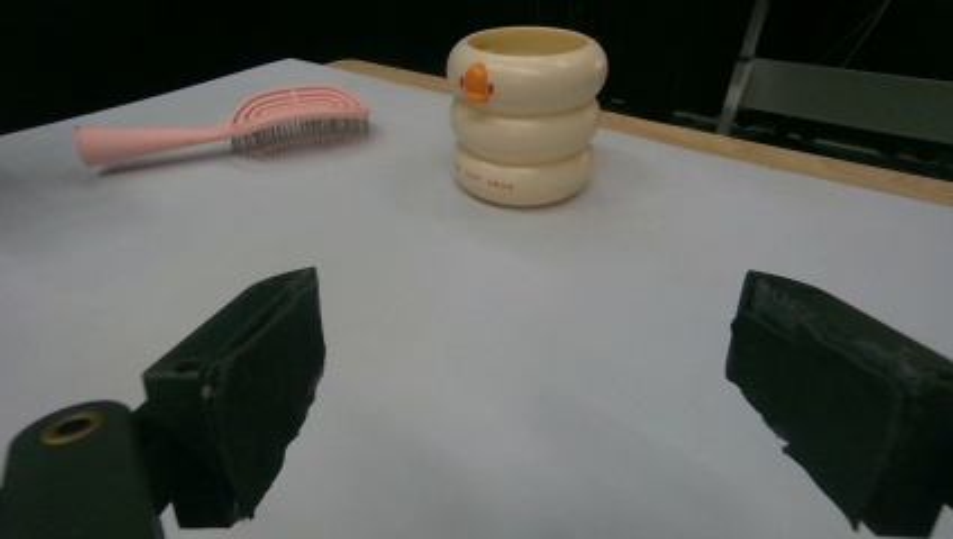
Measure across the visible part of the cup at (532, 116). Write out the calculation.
Actual size ≈ 9.6 cm
Opposite edges: (450, 116), (598, 116)
Apparent size = 598 - 450 = 148 px
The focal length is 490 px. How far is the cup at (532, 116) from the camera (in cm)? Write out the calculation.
Depth = focal length · actual size / apparent size = 490 · 9.6 / 148 = 31.8 cm
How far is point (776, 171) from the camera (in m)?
0.375
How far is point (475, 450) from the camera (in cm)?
19.1
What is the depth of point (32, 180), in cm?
38.2
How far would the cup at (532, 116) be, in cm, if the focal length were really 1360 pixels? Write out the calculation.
Depth = focal length · actual size / apparent size = 1360 · 9.6 / 148 = 88.2 cm
